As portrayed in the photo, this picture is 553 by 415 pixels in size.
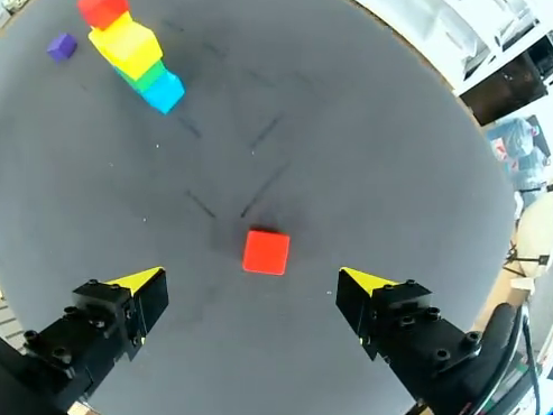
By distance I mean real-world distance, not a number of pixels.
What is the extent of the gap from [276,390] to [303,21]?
0.419m

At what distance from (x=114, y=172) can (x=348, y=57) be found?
0.280 meters

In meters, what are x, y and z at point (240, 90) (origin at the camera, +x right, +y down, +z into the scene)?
(-0.034, -0.113, 0.207)

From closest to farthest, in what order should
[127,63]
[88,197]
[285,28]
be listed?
[127,63]
[88,197]
[285,28]

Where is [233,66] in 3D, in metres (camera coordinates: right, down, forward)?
(-0.042, -0.143, 0.208)

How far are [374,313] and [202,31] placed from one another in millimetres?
297

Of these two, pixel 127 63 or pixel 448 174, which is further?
pixel 448 174

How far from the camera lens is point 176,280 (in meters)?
0.189

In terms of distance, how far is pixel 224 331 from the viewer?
191 millimetres

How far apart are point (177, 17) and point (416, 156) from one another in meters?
0.331

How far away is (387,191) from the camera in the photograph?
219 millimetres

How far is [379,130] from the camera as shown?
22.2 centimetres

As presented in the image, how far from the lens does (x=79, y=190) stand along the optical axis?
0.180m

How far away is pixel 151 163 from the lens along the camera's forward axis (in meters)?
0.192

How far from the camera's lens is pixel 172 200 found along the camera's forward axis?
0.193 m

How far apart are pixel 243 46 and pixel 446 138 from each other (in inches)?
10.61

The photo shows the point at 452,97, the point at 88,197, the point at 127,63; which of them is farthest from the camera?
the point at 452,97

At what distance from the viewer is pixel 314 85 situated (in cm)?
21.7

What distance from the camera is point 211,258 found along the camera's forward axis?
0.194m

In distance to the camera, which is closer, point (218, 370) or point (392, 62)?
point (218, 370)

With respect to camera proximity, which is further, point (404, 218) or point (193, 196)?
point (404, 218)

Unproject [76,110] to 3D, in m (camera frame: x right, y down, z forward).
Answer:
(-0.228, -0.107, 0.182)

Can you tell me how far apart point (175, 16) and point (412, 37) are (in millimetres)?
1406
